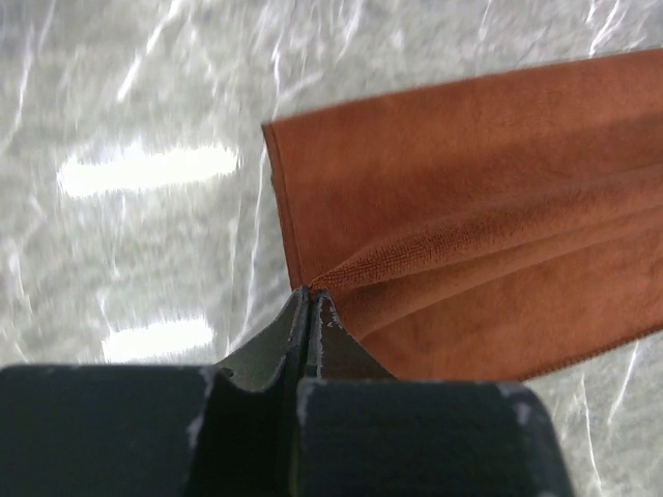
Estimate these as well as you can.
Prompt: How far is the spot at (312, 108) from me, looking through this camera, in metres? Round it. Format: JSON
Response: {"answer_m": 0.23}

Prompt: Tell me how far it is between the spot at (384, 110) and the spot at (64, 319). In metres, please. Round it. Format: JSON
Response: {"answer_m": 0.21}

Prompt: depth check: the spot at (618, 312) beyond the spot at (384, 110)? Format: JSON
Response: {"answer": true}

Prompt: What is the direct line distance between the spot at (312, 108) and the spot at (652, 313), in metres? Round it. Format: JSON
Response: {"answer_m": 0.28}

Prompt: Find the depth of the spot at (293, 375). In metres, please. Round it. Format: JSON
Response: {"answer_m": 0.08}

